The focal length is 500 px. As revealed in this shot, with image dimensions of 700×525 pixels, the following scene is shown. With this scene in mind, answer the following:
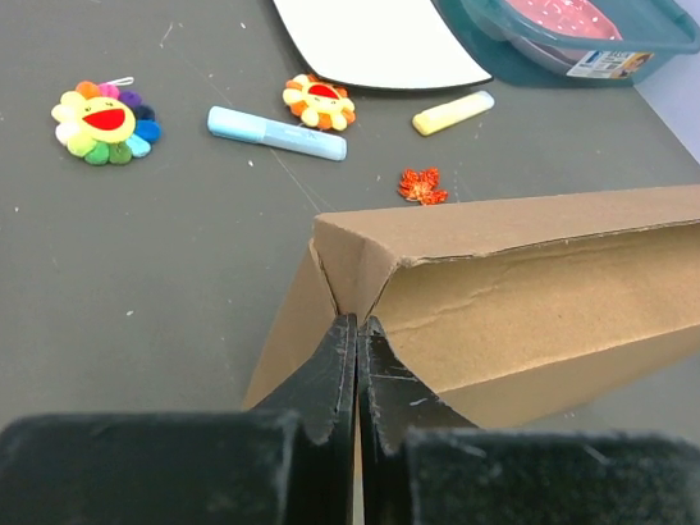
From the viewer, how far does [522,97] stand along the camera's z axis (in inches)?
23.39

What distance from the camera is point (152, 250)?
346mm

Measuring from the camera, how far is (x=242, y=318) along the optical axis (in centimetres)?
33.9

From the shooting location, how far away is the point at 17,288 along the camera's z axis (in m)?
0.30

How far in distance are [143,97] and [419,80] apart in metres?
0.27

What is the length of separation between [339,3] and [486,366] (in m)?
0.51

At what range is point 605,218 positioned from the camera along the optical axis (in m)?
0.18

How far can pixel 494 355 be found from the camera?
182 mm

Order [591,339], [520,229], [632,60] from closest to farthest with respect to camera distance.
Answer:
[520,229] < [591,339] < [632,60]

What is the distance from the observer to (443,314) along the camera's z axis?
18.8cm

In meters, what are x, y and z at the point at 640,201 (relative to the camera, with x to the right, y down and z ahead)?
(0.125, -0.026, 0.213)

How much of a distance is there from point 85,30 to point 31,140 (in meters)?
0.14

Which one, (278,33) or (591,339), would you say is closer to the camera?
(591,339)

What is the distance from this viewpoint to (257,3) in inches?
21.08

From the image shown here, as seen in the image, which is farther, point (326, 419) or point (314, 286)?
point (314, 286)

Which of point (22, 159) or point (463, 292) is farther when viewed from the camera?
point (22, 159)

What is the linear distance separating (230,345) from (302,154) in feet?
0.61

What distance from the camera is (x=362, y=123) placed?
481 mm

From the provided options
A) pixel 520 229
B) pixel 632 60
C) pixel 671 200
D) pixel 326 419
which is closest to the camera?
pixel 326 419

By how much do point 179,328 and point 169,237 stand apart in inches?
2.79

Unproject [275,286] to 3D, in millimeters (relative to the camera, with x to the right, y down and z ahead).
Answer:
(-53, 17, 360)

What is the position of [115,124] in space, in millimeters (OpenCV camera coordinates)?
(-174, -102, 371)

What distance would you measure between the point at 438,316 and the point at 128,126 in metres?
0.30
